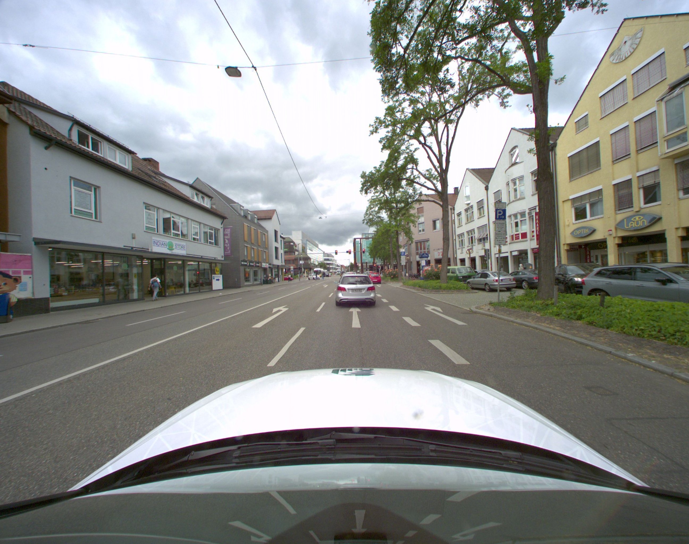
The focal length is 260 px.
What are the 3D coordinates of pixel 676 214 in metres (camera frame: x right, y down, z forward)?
(17.70, -2.98, 13.96)

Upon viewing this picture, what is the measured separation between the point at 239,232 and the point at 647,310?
33919 millimetres

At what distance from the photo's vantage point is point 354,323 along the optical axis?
774cm

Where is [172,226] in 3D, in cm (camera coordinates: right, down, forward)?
(-1685, -413, 2449)

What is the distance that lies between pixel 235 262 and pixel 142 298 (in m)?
15.0

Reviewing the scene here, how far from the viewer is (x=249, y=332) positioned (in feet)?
22.1

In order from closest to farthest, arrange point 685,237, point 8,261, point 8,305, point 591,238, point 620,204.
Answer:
point 8,305 → point 8,261 → point 685,237 → point 620,204 → point 591,238

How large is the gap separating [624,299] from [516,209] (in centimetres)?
2235

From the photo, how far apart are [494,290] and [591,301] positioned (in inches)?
473

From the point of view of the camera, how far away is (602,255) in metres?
20.9

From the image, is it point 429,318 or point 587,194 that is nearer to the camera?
point 429,318

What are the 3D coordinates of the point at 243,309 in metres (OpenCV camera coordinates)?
(-4.56, 1.66, 11.11)

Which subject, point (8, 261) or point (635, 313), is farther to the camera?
point (8, 261)

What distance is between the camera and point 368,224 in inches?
1758

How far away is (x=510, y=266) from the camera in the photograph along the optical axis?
2836 centimetres

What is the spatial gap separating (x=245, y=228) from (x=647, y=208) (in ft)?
120

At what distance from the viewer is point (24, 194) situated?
1128cm

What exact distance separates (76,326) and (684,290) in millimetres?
19457

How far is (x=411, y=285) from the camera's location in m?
22.7

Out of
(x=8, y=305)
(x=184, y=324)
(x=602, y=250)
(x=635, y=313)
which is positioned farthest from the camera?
(x=602, y=250)

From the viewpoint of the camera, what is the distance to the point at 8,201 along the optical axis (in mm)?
11284

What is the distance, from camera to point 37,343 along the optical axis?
6.43m

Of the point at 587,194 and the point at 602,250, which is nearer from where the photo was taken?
the point at 587,194
